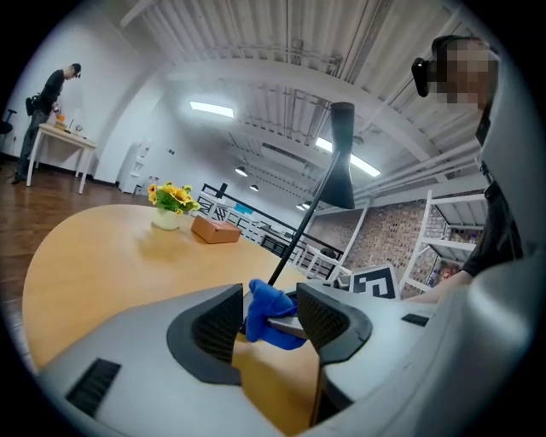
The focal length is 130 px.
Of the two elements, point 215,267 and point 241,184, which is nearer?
point 215,267

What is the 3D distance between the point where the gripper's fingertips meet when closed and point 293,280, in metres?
0.56

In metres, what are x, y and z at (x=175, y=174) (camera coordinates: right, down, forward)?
(-3.162, -1.374, 3.459)

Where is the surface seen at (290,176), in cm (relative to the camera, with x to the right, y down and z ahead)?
(63.7, -151.5, 462.3)

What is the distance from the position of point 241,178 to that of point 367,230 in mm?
4651

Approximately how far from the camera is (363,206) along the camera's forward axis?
10.815 ft

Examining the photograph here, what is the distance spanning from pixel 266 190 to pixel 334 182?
4.69m

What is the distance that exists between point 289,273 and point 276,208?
429.6cm

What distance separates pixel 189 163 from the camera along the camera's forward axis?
3828 millimetres

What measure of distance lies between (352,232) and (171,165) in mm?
5781

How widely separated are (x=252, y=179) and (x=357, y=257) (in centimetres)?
436.2

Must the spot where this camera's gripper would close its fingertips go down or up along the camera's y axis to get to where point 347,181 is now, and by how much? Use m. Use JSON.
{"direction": "up", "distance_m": 0.144}

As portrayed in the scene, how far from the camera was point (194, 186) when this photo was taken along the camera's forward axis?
14.978ft

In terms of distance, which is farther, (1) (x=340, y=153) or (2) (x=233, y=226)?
(2) (x=233, y=226)

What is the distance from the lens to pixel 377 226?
2.50 meters

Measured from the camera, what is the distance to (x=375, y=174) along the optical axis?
1757 millimetres

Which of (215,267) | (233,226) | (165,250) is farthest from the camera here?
(233,226)

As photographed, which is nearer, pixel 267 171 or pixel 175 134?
pixel 175 134

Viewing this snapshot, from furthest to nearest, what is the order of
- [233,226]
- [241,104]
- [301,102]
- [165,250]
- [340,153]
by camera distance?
1. [241,104]
2. [301,102]
3. [233,226]
4. [165,250]
5. [340,153]

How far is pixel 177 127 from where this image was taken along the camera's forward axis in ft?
8.69

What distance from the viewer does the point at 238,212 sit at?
96.88 inches

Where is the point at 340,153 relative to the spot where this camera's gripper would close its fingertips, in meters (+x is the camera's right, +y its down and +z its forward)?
(0.138, -0.192, 0.133)

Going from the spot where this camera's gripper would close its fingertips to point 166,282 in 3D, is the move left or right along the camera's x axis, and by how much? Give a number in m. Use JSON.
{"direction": "left", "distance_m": 0.249}

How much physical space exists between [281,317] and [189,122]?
4.76 m

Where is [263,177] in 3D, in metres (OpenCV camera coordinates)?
(-0.393, -1.560, 4.881)

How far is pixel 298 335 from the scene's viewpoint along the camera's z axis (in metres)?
0.15

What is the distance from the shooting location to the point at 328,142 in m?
1.76
